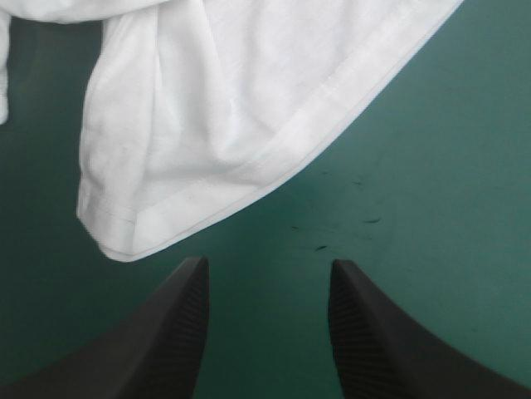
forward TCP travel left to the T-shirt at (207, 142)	11.0 centimeters
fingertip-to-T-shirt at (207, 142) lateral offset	left: 3.2 centimeters
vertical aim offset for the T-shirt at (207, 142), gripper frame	up: 1.5 centimeters
